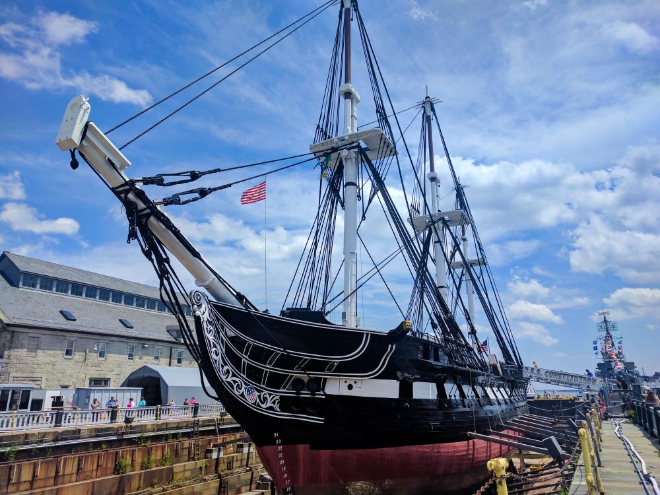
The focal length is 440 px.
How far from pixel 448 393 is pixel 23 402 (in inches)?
764

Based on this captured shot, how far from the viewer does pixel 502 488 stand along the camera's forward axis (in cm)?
596

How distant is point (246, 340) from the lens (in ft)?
38.0

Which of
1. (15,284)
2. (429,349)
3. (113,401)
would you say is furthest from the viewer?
(15,284)

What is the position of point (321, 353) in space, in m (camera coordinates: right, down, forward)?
(-0.24, 2.86, 11.88)

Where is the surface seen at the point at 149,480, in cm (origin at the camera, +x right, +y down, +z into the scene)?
(-578, 747, 1406)

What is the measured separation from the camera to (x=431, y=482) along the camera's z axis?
12836 millimetres

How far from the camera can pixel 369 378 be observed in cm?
1201

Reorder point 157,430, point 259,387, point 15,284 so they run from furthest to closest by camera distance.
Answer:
point 15,284 > point 157,430 > point 259,387

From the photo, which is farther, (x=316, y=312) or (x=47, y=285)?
(x=47, y=285)

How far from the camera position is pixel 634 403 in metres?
30.6

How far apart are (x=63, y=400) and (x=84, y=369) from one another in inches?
218

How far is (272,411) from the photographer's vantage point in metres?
11.3

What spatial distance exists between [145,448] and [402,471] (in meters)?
8.92

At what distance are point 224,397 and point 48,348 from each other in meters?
19.6

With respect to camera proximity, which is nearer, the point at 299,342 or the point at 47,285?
the point at 299,342

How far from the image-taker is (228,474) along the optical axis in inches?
675

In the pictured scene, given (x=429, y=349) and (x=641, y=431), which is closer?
(x=429, y=349)

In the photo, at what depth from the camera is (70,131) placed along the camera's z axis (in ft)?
31.1

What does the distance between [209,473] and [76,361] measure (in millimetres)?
14586

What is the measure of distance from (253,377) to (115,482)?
5.61m

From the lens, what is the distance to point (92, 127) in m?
9.76

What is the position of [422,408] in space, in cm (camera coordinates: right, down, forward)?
(264, 462, 1259)
